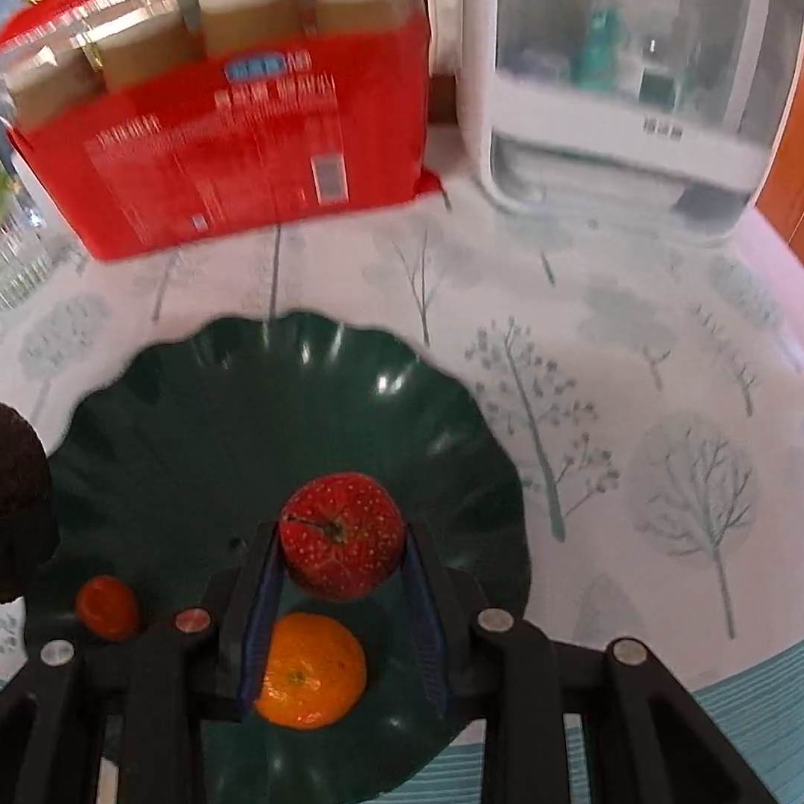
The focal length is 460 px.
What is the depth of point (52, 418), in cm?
25.7
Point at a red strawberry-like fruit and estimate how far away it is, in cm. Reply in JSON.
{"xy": [341, 528], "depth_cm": 10.6}
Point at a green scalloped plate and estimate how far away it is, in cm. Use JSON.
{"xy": [171, 465], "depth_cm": 22.1}
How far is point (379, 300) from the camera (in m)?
0.274
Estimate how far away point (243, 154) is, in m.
0.260
